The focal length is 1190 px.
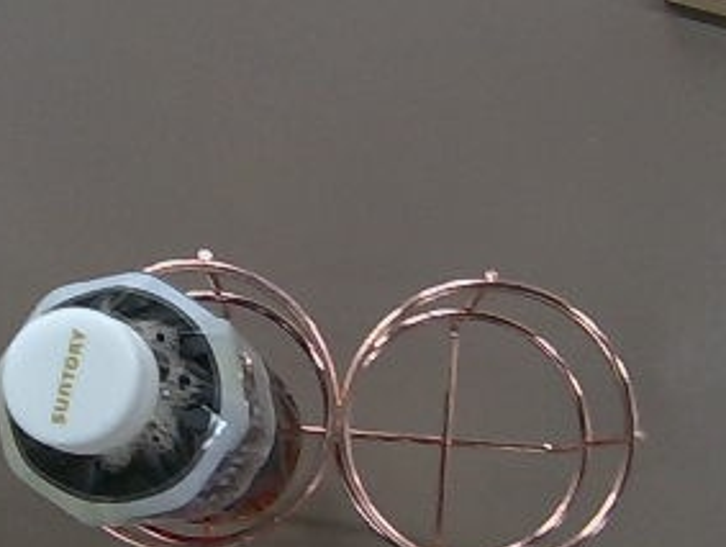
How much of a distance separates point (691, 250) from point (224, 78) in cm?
23.8

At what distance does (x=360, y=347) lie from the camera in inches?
21.25

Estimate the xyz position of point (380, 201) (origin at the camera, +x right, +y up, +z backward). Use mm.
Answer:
(8, 33, -561)

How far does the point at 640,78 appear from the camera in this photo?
1.988 ft

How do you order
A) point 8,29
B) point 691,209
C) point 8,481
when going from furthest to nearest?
point 691,209 → point 8,29 → point 8,481

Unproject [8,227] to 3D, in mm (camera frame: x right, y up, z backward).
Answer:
(-157, 21, -525)

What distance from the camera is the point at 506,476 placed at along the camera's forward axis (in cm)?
53.6

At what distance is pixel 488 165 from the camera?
22.71 inches

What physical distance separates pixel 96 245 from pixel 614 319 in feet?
0.796

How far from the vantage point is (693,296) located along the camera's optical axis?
579mm

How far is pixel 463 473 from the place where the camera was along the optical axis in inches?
20.98

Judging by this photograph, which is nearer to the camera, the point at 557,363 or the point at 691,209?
the point at 557,363

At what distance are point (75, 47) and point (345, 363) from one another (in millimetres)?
193

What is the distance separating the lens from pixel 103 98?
1.804 ft

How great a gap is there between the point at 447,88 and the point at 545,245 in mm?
89

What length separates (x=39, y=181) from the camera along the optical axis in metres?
0.533

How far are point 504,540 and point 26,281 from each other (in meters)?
0.240

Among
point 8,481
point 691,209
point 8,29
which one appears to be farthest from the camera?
point 691,209

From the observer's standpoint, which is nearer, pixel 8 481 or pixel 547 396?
pixel 8 481

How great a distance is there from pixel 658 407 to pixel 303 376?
0.166 m

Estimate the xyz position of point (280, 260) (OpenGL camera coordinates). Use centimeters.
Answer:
(-3.8, 0.6, -54.4)

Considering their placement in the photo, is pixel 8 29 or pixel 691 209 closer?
pixel 8 29

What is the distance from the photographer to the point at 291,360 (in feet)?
1.745
